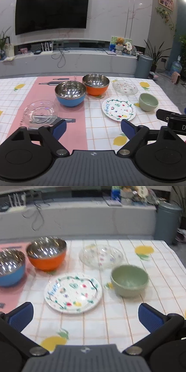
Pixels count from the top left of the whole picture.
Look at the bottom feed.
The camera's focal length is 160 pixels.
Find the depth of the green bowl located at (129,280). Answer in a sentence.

The green bowl located at (129,280) sits 441 millimeters from the camera.

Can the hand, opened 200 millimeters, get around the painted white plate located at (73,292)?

yes

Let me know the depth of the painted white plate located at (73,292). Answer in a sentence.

Looking through the camera, the painted white plate located at (73,292) is about 427 millimeters away.

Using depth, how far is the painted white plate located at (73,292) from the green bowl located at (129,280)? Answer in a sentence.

Measured in 3D, the distance from the painted white plate located at (73,292) to the green bowl located at (129,280) is 157 millimeters.

